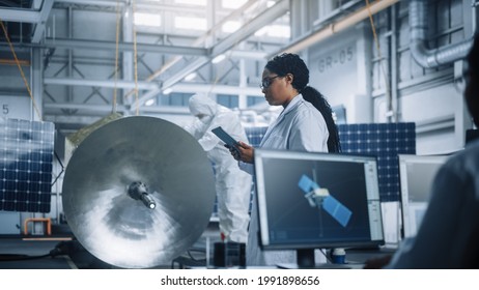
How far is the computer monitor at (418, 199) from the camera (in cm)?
197.6
